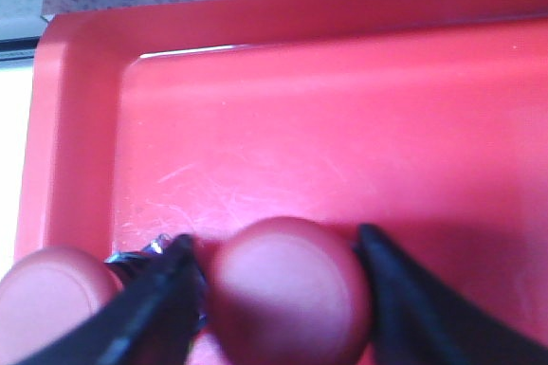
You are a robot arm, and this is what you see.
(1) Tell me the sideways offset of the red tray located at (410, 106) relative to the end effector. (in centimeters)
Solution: 5.3 to the right
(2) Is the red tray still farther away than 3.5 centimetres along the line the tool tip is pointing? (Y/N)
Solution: Y
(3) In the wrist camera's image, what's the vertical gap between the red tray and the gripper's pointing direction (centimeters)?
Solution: 1.6 up
